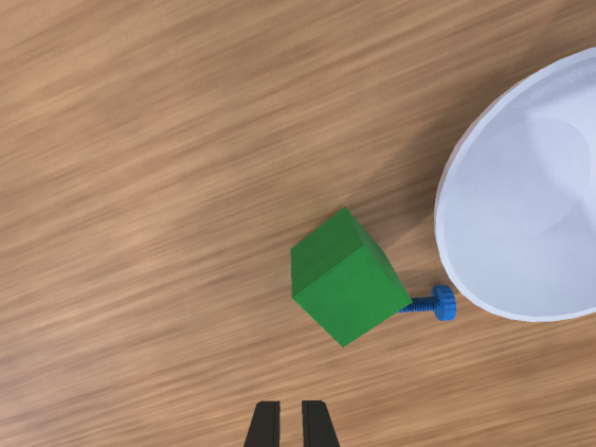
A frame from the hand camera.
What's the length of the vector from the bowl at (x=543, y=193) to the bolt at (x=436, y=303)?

~3 inches

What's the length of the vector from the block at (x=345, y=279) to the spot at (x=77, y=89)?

~6 inches

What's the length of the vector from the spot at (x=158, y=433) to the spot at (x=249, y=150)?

~8 inches

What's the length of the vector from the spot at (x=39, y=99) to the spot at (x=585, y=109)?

~10 inches

